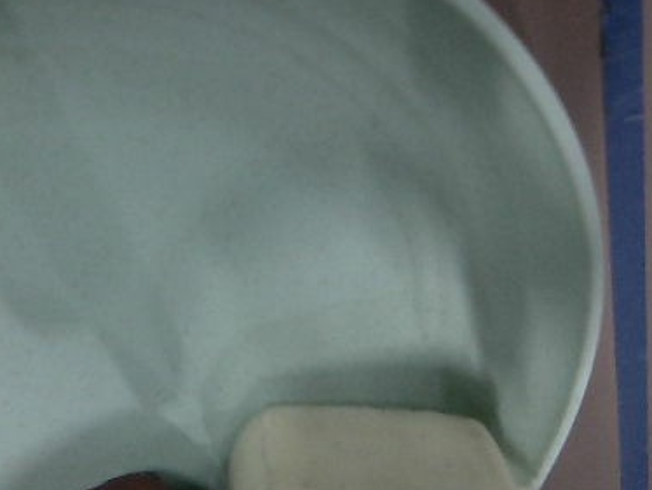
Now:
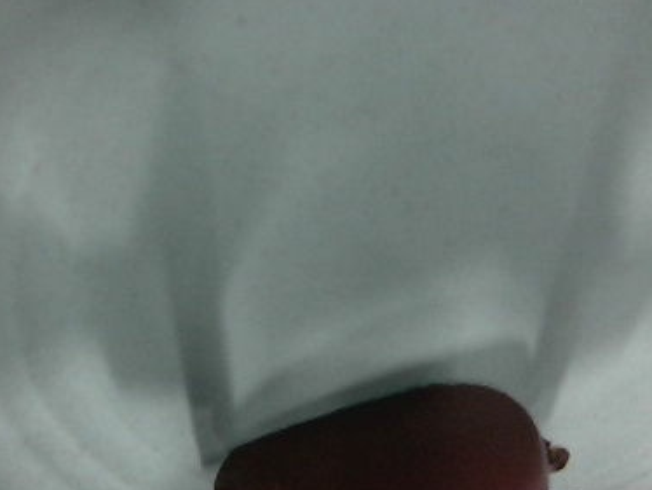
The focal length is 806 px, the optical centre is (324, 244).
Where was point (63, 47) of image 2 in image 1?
out of view
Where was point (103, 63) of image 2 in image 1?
out of view
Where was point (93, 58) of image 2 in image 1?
out of view
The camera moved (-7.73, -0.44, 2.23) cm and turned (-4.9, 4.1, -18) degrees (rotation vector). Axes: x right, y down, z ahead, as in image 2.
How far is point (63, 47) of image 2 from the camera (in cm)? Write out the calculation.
In image 1: out of view, so can't triangulate
Estimated depth: about 9.1 cm
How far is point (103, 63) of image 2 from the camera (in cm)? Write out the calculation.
In image 1: out of view, so can't triangulate
Estimated depth: about 9.6 cm
